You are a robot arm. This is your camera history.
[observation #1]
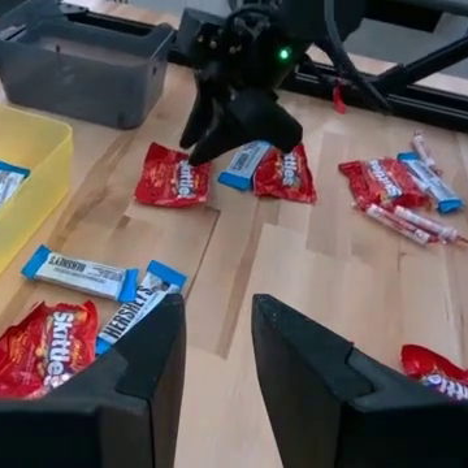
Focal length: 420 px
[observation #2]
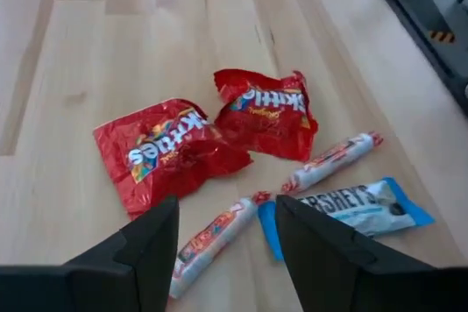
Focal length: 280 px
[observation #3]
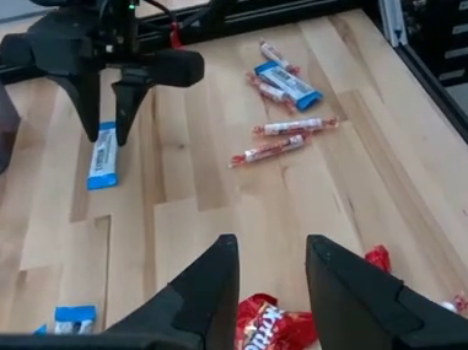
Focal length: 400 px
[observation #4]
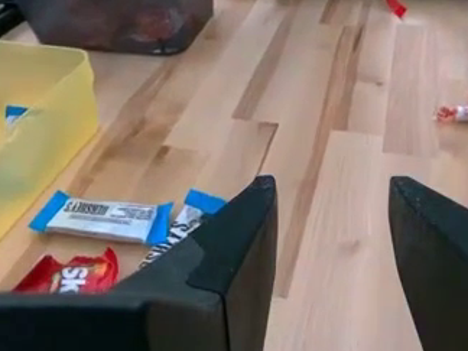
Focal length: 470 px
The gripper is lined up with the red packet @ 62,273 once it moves 14.6 centimeters left and 12.8 centimeters down.
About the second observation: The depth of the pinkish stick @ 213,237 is 14.6 centimeters.
